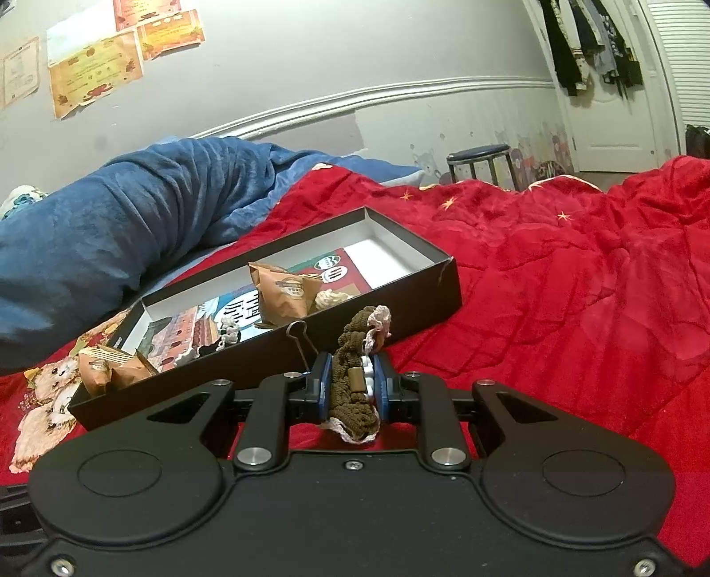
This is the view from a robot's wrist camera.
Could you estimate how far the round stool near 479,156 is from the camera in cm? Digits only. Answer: 127.6
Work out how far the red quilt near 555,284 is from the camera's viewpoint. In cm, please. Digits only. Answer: 20.0
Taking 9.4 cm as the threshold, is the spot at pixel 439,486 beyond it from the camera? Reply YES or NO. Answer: NO.
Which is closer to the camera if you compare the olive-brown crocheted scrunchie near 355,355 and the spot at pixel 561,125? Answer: olive-brown crocheted scrunchie near 355,355
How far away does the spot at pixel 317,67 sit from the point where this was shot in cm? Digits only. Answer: 120.0
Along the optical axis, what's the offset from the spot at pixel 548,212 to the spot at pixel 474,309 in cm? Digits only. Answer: -9.9
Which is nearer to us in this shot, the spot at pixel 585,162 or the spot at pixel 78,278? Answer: spot at pixel 78,278
